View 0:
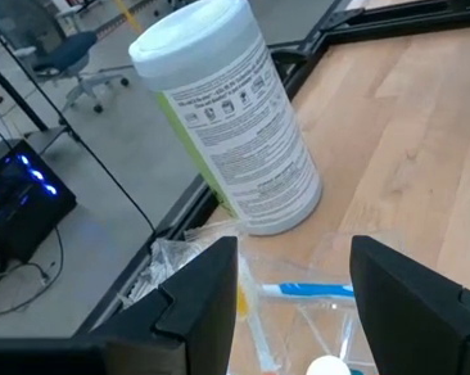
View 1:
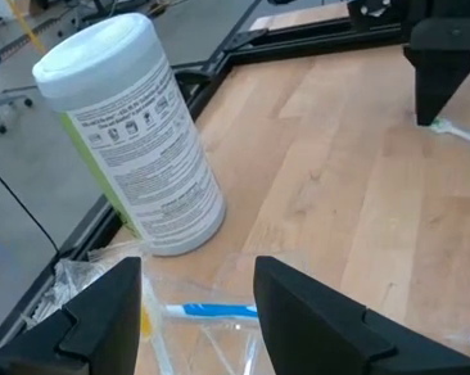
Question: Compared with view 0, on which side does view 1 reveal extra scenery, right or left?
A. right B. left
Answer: A. right

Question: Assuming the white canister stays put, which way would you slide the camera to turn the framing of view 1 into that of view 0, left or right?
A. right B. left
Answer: B. left

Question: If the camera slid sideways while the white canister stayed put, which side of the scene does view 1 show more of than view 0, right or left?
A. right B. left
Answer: A. right

